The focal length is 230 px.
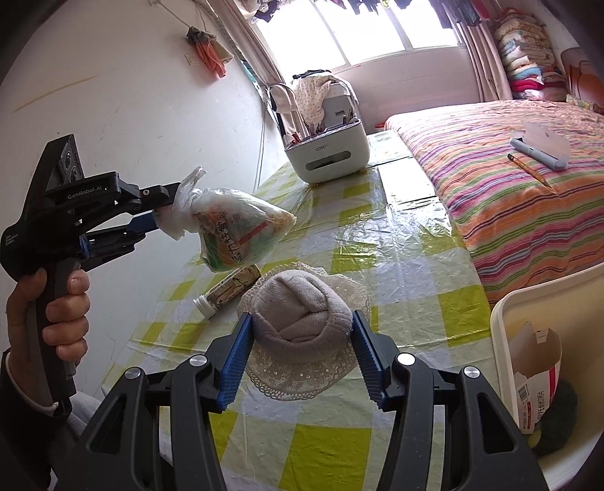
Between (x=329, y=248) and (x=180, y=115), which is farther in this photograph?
(x=180, y=115)

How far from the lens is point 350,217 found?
36.8 cm

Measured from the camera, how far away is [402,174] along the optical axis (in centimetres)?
42.4

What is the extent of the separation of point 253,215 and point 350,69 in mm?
2752

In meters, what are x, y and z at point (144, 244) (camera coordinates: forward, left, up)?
(0.618, 0.507, 0.042)

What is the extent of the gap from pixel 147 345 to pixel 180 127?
89.3cm

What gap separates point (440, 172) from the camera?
0.400 m

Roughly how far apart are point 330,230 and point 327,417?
27.2 centimetres

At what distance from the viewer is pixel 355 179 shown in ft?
1.665

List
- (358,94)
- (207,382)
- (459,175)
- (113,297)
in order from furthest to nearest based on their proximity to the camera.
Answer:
(358,94), (113,297), (459,175), (207,382)

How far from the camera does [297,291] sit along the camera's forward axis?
111mm

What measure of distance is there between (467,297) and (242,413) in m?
0.219

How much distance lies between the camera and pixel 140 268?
0.593 m

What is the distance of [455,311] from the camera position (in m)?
0.160

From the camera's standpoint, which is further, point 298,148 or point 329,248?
point 298,148

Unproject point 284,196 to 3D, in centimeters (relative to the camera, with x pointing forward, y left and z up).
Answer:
(62.2, 4.8, 16.5)

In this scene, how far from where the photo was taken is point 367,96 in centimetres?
207.5

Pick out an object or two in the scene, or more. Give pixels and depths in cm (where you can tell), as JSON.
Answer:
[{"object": "torn carton", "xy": [535, 382]}, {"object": "bag", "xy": [241, 230], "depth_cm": 17.1}, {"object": "white bin", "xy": [502, 321]}]
